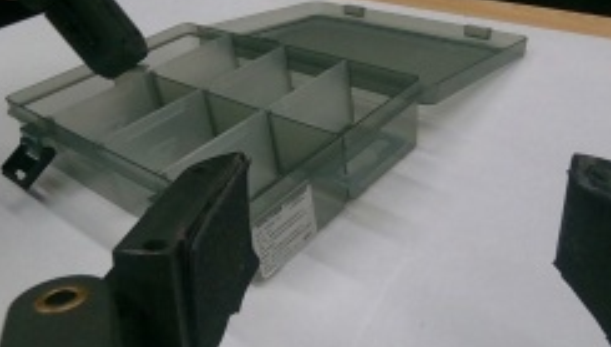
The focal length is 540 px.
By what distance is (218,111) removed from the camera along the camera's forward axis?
0.296 m

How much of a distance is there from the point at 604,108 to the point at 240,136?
0.691 ft

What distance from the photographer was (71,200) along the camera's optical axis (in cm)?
30.3

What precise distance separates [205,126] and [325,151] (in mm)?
98

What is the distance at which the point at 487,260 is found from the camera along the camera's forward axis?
22.1cm

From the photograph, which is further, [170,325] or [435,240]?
[435,240]

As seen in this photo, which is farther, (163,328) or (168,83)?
(168,83)

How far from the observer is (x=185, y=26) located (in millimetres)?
390

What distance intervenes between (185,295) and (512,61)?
1.129ft

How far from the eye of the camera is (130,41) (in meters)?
0.264

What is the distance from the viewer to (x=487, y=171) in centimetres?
27.0

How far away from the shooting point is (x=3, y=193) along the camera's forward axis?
318mm

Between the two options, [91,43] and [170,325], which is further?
[91,43]

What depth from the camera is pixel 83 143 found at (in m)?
0.270

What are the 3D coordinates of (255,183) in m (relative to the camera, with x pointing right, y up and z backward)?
(-0.024, -0.005, -0.276)

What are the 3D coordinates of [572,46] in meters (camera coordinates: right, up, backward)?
(0.192, 0.092, -0.373)

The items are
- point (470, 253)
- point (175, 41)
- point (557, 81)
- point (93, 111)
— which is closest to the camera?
point (470, 253)

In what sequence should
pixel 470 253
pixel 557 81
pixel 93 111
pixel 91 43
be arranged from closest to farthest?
1. pixel 470 253
2. pixel 91 43
3. pixel 93 111
4. pixel 557 81

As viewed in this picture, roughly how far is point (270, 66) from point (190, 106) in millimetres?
59

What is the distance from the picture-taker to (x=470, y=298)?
0.207 metres

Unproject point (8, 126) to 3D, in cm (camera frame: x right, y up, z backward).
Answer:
(-19.9, 3.2, -38.8)

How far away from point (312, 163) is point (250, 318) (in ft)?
0.219

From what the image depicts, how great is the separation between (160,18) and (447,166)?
0.356 meters
